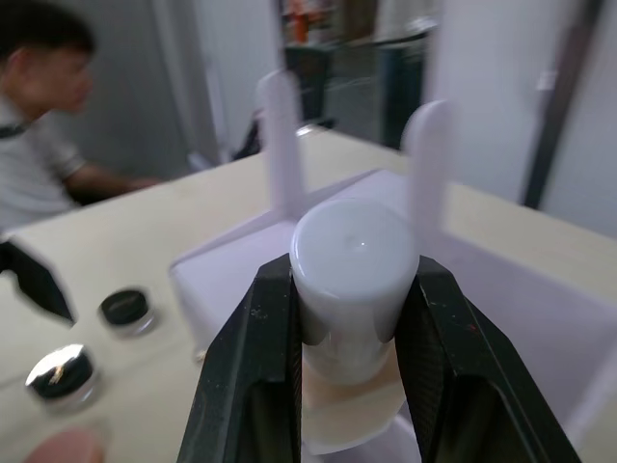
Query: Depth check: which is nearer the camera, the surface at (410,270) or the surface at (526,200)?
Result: The surface at (410,270), it seems.
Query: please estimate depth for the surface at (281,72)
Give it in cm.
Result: 28.6 cm from the camera.
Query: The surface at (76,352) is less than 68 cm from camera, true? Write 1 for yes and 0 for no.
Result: 1
